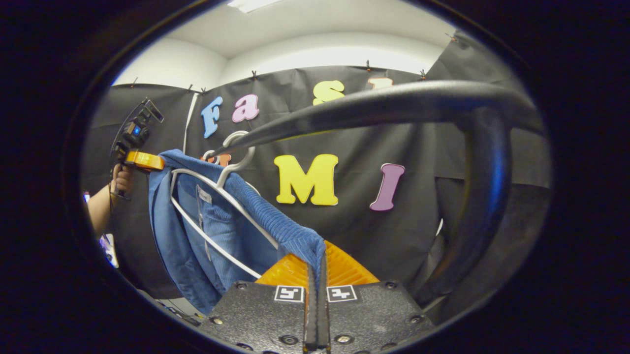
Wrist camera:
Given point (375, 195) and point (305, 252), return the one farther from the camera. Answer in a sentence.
Between point (375, 195) and point (305, 252), the object deeper in the scene is point (375, 195).

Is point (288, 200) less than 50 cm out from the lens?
Nope.

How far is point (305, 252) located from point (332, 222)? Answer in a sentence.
The segment joining point (305, 252) and point (332, 222) has a length of 76.0 cm.

